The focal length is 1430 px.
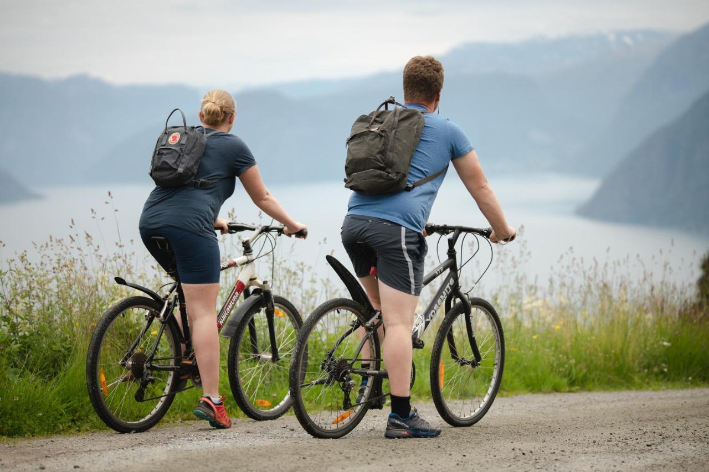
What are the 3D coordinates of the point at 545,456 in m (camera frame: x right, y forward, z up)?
(1.03, 7.71, -1.19)

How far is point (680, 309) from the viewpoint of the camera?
1590cm

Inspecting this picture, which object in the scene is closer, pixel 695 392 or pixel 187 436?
pixel 187 436

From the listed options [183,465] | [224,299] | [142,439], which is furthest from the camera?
[224,299]

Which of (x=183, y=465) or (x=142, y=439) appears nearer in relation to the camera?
(x=183, y=465)

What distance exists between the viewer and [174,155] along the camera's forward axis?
784cm

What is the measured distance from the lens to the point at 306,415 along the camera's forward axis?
7859 mm

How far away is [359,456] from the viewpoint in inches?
295

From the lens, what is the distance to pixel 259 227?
9.31m

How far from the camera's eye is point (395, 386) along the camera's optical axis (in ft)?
26.2

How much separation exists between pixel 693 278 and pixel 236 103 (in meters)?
10.9

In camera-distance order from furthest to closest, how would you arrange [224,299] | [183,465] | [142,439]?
[224,299] > [142,439] > [183,465]

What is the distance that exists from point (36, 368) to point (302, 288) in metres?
3.99

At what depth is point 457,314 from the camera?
9.15 meters

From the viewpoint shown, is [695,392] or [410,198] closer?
[410,198]

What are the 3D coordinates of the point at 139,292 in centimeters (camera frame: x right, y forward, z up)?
(-188, 1257, -50)

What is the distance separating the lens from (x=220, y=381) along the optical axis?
10.6 m

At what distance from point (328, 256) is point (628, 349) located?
7.05 metres

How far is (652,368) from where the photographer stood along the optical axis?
14.3m

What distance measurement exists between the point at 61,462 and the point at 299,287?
621 centimetres

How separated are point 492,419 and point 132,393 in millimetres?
2896

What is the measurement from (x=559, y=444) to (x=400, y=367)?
1.21 metres

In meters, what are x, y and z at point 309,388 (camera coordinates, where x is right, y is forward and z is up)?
(-0.27, 8.69, -0.92)
